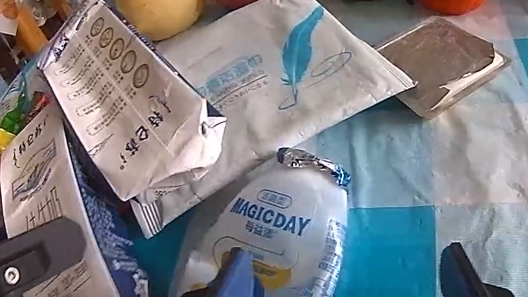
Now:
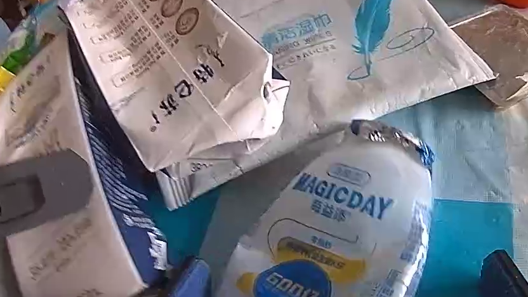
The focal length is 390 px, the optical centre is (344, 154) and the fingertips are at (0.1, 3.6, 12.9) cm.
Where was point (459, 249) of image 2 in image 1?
[383, 252]
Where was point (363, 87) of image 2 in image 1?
[291, 114]
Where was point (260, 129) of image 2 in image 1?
[201, 160]
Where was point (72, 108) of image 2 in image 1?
[67, 166]
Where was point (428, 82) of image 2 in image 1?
[347, 101]
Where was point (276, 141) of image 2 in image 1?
[222, 169]
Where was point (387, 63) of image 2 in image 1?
[311, 90]
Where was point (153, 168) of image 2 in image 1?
[126, 198]
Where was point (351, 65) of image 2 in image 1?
[281, 96]
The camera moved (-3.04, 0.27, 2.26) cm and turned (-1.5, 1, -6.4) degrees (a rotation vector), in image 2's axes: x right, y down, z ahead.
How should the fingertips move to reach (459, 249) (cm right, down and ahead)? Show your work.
In image 1: (383, 252)
Lens distortion: small
Without the rotation = (383, 252) rotated by (1.5, -1, 6.4) degrees = (365, 244)
Disparity in x = 365 − 459 = -94 px
Pixels from centre = 365 − 344 = 21 px
Depth = (focal length × move right − pixels from centre × move ahead) ÷ disparity = (390 × (-3.04) − 21 × 2.26) ÷ (-94) = (-1185.6 − 47.46) ÷ (-94) = -1233.06 ÷ (-94) = 13.1 cm
Right of the camera ≈ 4.1 cm
Down from the camera ≈ 3.4 cm
From the fingertips = (right, down, depth) − fingertips = (4.1, 3.4, 13.1) − (0.1, 3.6, 12.9) = (4.0, -0.2, 0.2) cm
Between the fingers? maybe
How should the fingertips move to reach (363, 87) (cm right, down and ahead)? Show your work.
In image 1: (291, 114)
Lens distortion: small
Without the rotation = (291, 114) rotated by (1.5, -1, 6.4) degrees = (289, 97)
Disparity in x = 289 − 363 = -74 px
Pixels from centre = 289 − 344 = -55 px
Depth = (focal length × move right − pixels from centre × move ahead) ÷ disparity = (390 × (-3.04) − (-55) × 2.26) ÷ (-74) = (-1185.6 − (-124.3)) ÷ (-74) = -1061.3 ÷ (-74) = 14.3 cm
Right of the camera = (x − centre x) × depth ÷ focal length = (363 − 344) × 14.3 ÷ 390 = 0.7 cm
Down from the camera = (y − centre y) × depth ÷ focal length = (87 − 154) × 14.3 ÷ 390 = -2.5 cm
From the fingertips = (right, down, depth) − fingertips = (0.7, -2.5, 14.3) − (0.1, 3.6, 12.9) = (0.6, -6.1, 1.4) cm
Between the fingers? no
